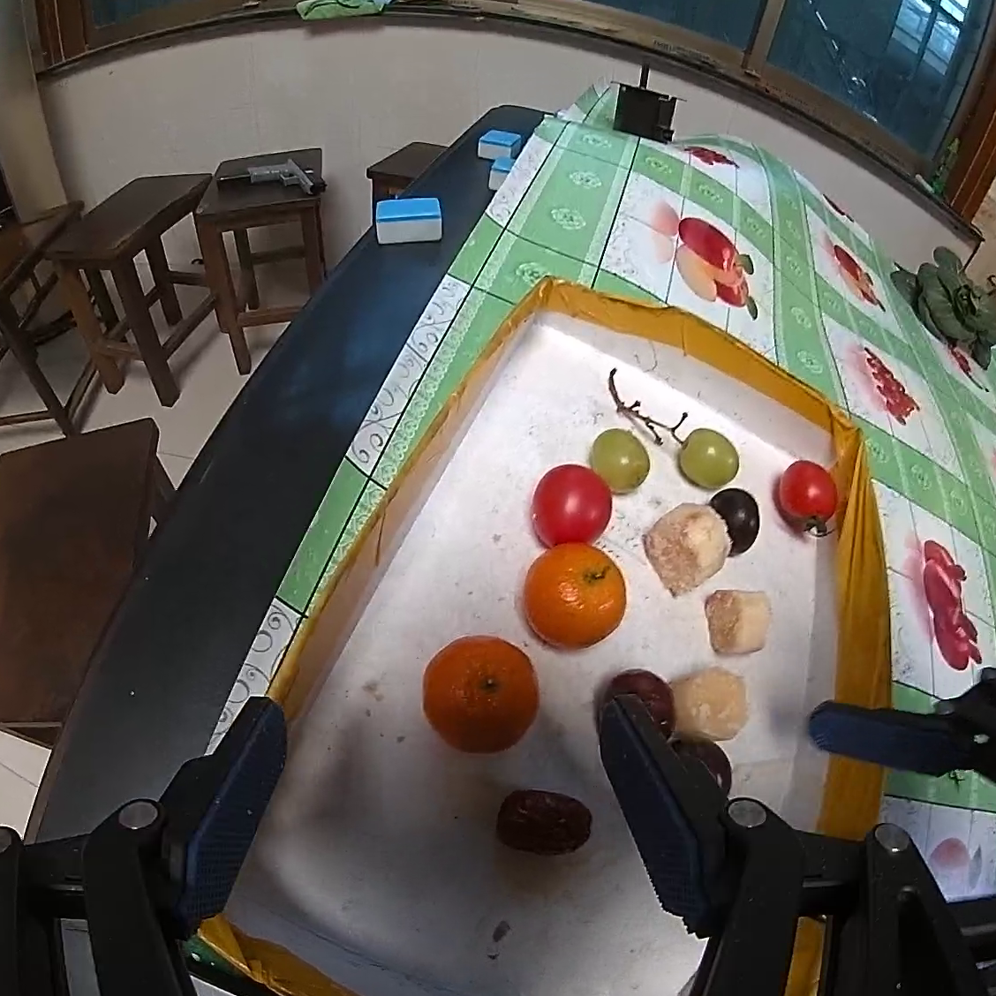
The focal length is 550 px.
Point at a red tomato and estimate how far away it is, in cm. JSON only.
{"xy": [569, 498], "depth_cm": 18.8}
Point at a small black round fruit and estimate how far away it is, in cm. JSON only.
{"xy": [735, 506], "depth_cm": 20.4}
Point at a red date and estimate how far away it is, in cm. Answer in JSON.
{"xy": [535, 821], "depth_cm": 14.8}
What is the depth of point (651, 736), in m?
0.095
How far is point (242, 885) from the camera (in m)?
0.141
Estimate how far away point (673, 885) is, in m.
0.070
